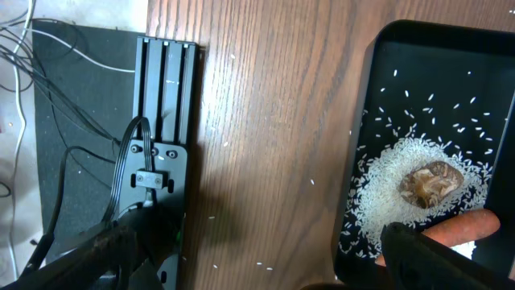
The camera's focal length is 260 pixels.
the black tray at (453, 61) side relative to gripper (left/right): Right
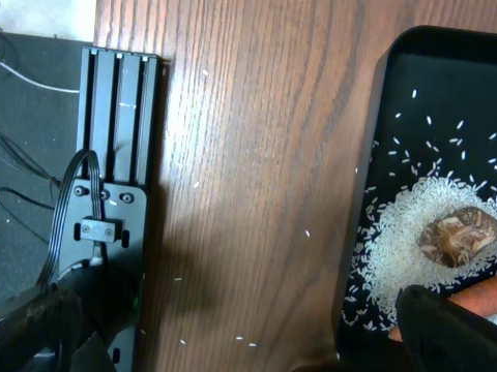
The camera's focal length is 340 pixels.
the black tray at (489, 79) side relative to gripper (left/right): Right
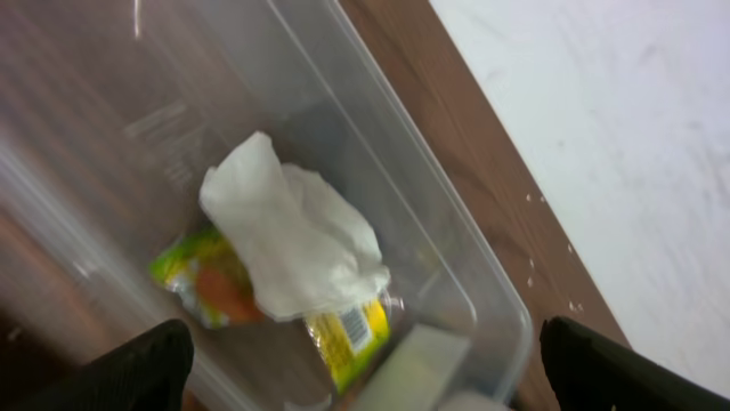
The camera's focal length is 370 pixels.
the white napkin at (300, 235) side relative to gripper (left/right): Left
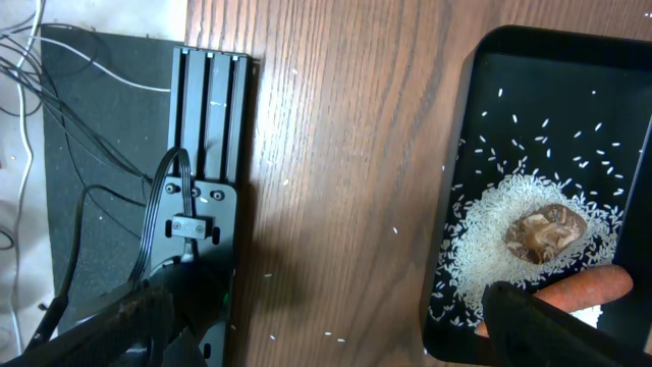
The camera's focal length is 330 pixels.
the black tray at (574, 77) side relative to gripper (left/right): Right
